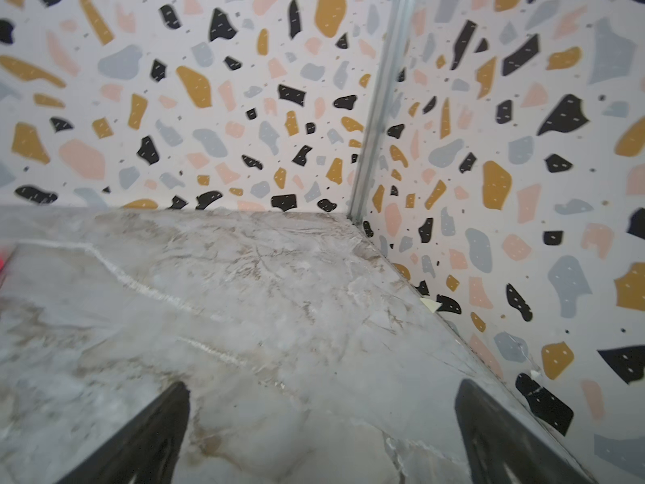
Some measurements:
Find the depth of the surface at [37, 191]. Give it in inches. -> roughly 16.8 inches
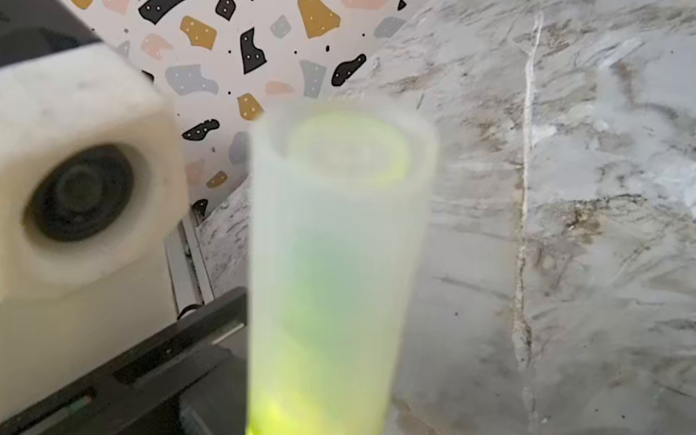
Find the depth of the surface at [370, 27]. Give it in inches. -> roughly 26.5 inches
